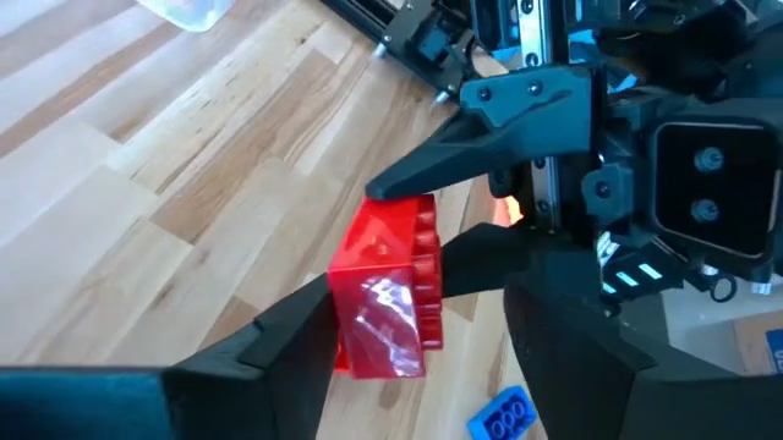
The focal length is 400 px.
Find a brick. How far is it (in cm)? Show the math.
Position in the image: (388, 287)
Edges: (329, 291), (440, 285)
Span in the image = sqrt((440 - 329)**2 + (291 - 285)**2) = 111 px
Physical span ~ 2.8 cm
Depth = focal length * physical span / span in the image = 400 * 2.8 / 111 = 10.1 cm
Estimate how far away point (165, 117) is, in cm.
34.0
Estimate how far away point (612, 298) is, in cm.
77.4
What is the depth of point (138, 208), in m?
0.298
